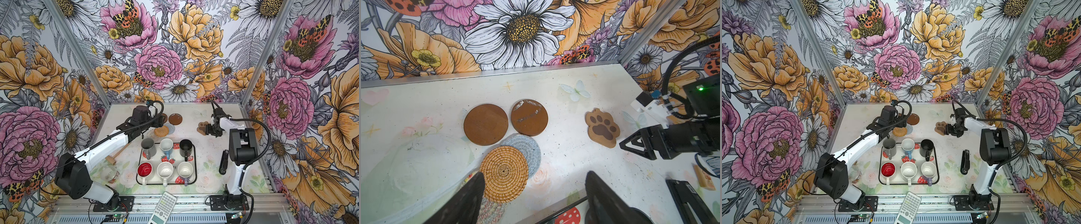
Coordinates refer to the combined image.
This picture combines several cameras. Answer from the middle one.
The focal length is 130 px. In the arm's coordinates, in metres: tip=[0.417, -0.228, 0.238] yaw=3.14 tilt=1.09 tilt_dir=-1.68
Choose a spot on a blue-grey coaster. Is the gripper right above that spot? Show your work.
Blue-grey coaster: at (526, 147)
Where the gripper would land: (515, 195)
Offset right in the picture ~ 0.020 m
Offset up in the picture ~ 0.097 m
Picture right, in the arm's axes = (cos(yaw), sin(yaw)) = (cos(3.14), sin(3.14)) = (-1.000, 0.002)
Picture up, in the arm's axes = (-sin(yaw), cos(yaw)) = (-0.002, -1.000)
Move = offset right * picture right + offset up * picture up = 0.020 * (-1.000, 0.002) + 0.097 * (-0.002, -1.000) = (-0.020, -0.097) m
New position = tip + move = (0.417, -0.228) + (-0.020, -0.097) = (0.397, -0.325) m
Distance to move = sqrt((-0.020)**2 + (-0.097)**2) = 0.099 m
Lined up (within 0.02 m)? 0.099 >= 0.02, so no
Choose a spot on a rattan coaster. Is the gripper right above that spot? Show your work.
Rattan coaster: at (504, 174)
Where the gripper would land: (515, 195)
Offset right in the picture ~ -0.027 m
Offset up in the picture ~ 0.037 m
Picture right, in the arm's axes = (cos(yaw), sin(yaw)) = (cos(3.14), sin(3.14)) = (-1.000, 0.002)
Picture up, in the arm's axes = (-sin(yaw), cos(yaw)) = (-0.002, -1.000)
Move = offset right * picture right + offset up * picture up = -0.027 * (-1.000, 0.002) + 0.037 * (-0.002, -1.000) = (0.027, -0.037) m
New position = tip + move = (0.417, -0.228) + (0.027, -0.037) = (0.444, -0.265) m
Distance to move = sqrt(0.027**2 + (-0.037)**2) = 0.046 m
Lined up (within 0.02 m)? 0.046 >= 0.02, so no
